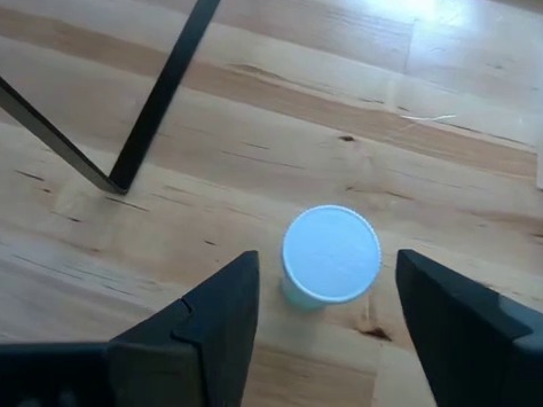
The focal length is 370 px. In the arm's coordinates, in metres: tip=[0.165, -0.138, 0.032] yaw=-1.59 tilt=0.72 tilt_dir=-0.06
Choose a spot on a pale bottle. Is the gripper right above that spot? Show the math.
Pale bottle: at (330, 256)
Spot straight below the gripper: (335, 264)
Offset right in the picture ≈ -0.003 m
Offset up in the picture ≈ 0.000 m
Picture right, in the arm's axes = (cos(yaw), sin(yaw)) = (cos(-1.59), sin(-1.59)) = (-0.019, -1.000)
Picture up, in the arm's axes = (-sin(yaw), cos(yaw)) = (1.000, -0.019)
Move = offset right × picture right + offset up × picture up = -0.003 × (-0.019, -1.000) + 0.000 × (1.000, -0.019) = (0.000, 0.003) m
New position = tip + move = (0.165, -0.138) + (0.000, 0.003) = (0.165, -0.135) m
Length of the move = √(0.000² + 0.003²) = 0.003 m
Lined up (within 0.02 m)? 0.003 < 0.02, so yes
